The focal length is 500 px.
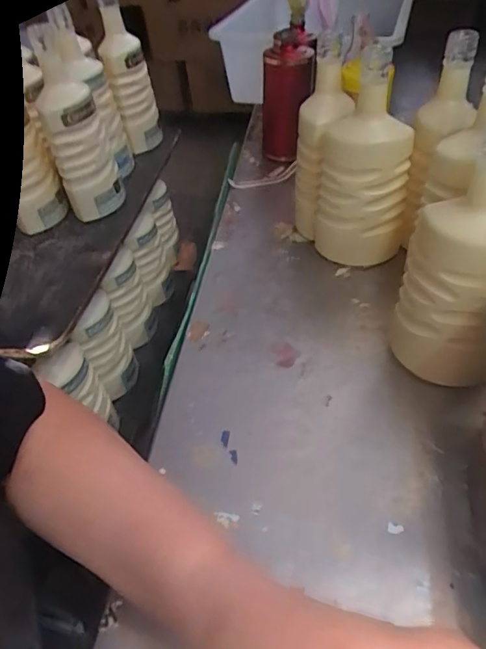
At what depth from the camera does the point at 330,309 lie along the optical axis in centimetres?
62.4

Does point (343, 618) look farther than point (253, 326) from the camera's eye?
No

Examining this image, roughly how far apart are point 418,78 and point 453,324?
755mm

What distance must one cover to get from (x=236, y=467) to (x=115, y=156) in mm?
504

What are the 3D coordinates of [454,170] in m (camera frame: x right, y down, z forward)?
(0.222, -0.162, 0.523)

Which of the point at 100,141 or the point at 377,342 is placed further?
the point at 100,141

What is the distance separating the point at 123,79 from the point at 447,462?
67.5 centimetres

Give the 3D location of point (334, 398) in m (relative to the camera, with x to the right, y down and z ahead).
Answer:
(0.094, 0.076, 0.512)

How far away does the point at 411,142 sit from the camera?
22.06 inches

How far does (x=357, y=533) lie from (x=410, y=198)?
0.41 m

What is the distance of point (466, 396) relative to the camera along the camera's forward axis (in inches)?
19.85

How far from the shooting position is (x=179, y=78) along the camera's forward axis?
1860 millimetres

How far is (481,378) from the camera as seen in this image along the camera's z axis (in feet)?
1.61

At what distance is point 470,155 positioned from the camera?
50.5 cm

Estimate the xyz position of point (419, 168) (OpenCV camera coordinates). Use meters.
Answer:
(0.213, -0.188, 0.603)

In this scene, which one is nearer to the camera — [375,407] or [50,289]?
[375,407]

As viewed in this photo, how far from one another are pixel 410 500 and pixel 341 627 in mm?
236

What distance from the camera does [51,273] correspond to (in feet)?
2.11

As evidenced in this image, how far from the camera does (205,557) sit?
0.26 meters

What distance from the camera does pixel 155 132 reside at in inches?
32.92

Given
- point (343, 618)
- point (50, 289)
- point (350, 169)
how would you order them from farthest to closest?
point (50, 289), point (350, 169), point (343, 618)

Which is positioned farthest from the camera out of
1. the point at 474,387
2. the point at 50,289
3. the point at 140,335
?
the point at 140,335

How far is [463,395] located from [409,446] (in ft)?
0.29
